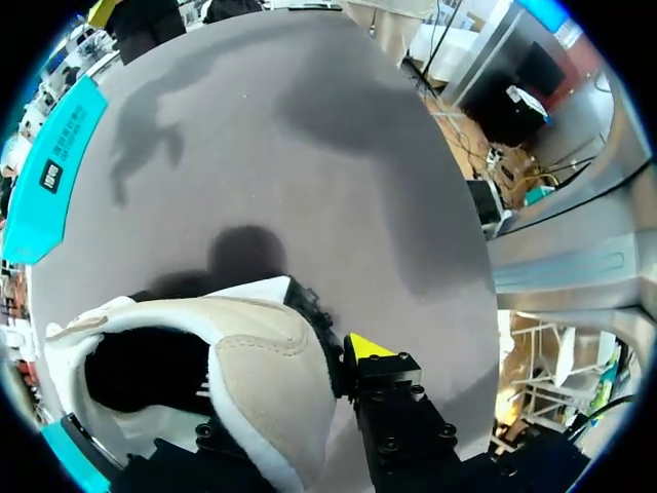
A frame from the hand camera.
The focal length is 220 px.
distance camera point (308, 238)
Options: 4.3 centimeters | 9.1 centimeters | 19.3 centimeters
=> 19.3 centimeters
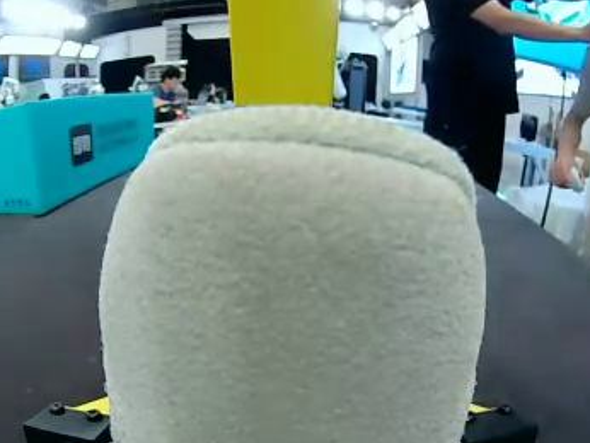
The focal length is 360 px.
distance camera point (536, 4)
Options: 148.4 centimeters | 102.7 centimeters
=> 102.7 centimeters
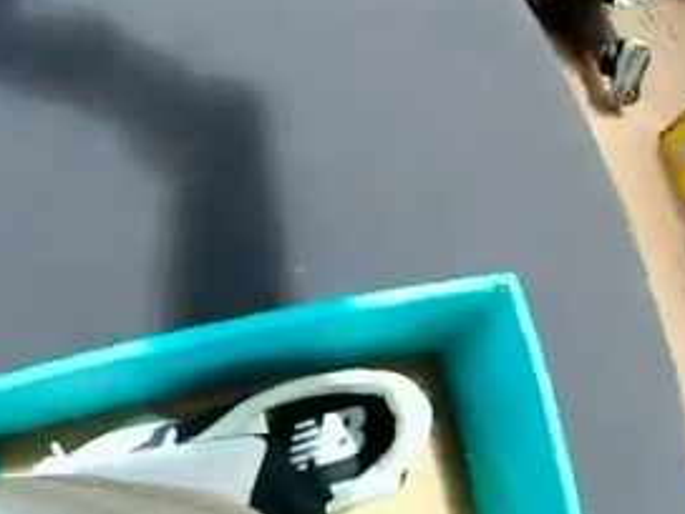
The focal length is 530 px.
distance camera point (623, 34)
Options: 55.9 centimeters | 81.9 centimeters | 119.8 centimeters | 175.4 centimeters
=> 175.4 centimeters
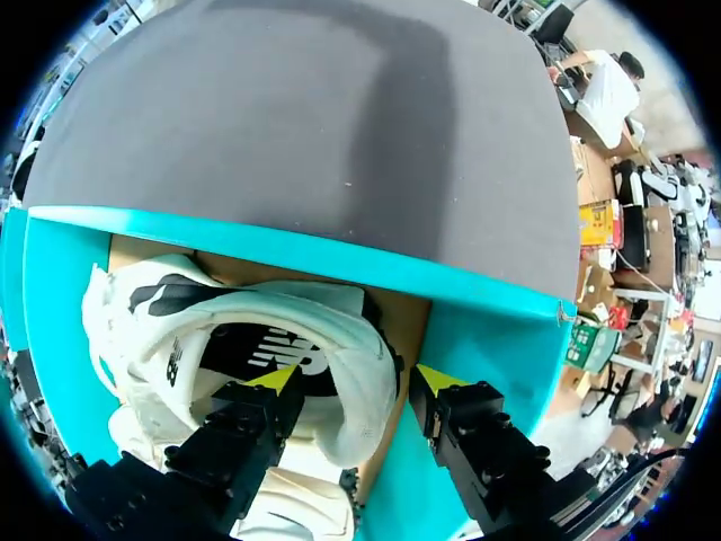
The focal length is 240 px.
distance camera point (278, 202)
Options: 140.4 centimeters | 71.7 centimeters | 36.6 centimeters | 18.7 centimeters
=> 18.7 centimeters
